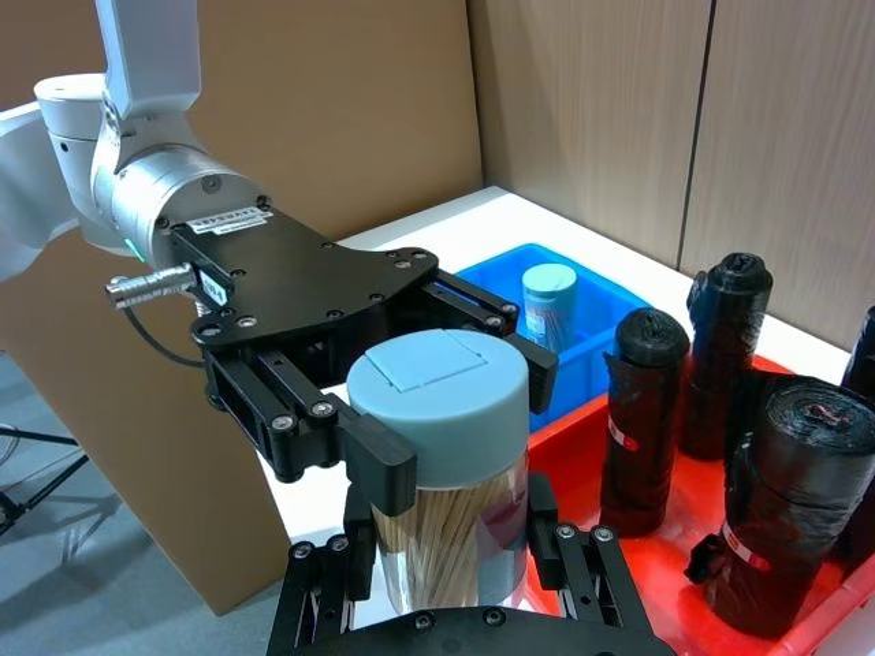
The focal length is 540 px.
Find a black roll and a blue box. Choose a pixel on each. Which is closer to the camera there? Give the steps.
Black roll: pixel (651, 345), depth ≈ 27.9 cm
Blue box: pixel (606, 301), depth ≈ 49.7 cm
Depths: 27.9 < 49.7
Closer: black roll
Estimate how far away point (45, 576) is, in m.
1.18
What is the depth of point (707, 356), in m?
0.36
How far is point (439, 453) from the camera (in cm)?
12.4
